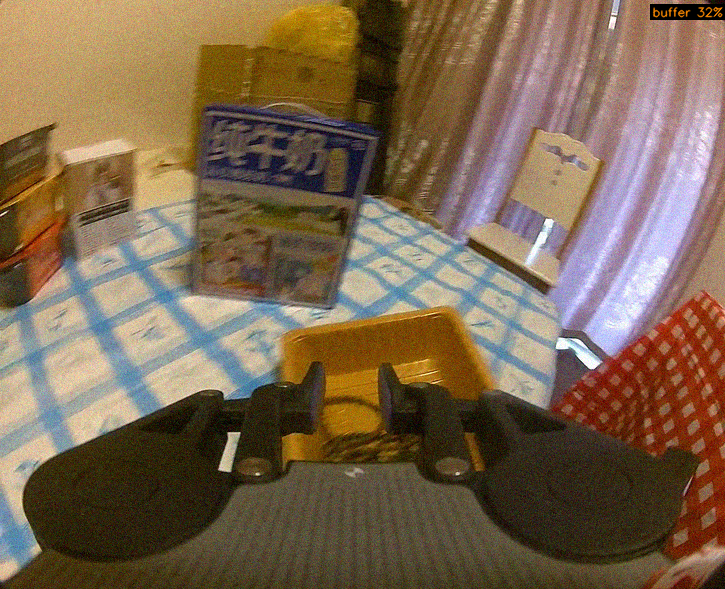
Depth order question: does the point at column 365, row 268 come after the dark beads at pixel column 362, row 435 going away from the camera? Yes
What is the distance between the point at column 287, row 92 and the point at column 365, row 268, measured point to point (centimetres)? 50
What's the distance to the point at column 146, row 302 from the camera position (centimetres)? 43
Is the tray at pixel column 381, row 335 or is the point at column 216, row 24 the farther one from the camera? point at column 216, row 24
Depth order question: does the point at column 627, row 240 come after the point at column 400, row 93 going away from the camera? No
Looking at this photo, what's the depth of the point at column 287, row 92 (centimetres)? 75
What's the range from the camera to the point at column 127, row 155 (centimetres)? 45
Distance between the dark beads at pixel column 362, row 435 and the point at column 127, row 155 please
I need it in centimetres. 57
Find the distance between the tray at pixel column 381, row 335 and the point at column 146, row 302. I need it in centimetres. 34
